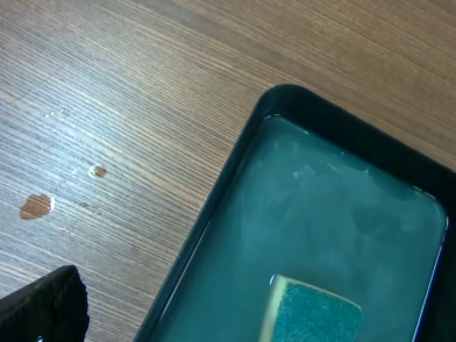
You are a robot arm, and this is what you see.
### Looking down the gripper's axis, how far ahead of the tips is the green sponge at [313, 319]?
0.091 meters

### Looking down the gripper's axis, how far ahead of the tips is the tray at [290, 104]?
0.187 meters

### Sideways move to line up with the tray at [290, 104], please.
right by 0.012 meters

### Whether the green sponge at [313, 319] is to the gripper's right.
yes

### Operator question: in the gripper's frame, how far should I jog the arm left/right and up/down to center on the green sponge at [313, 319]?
right by 0.025 meters, down by 0.120 meters

